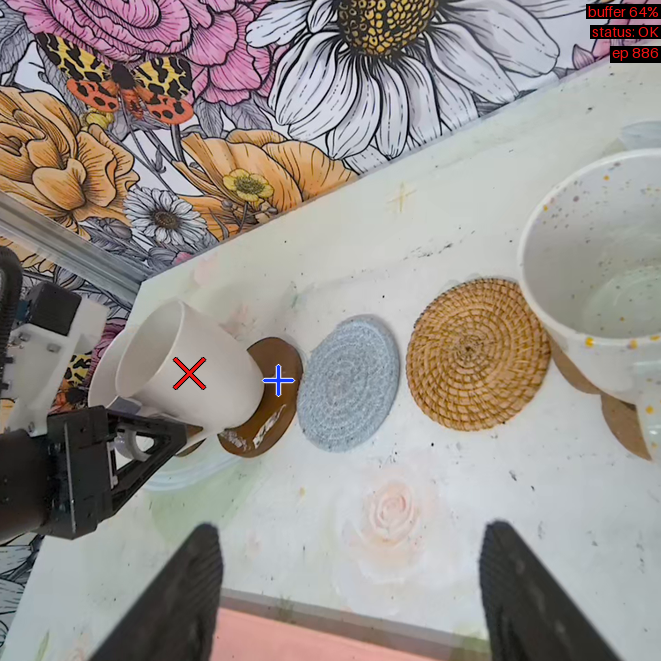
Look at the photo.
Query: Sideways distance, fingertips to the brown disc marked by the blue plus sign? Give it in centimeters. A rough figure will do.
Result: 6 cm to the left
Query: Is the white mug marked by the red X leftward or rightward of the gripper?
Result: Left
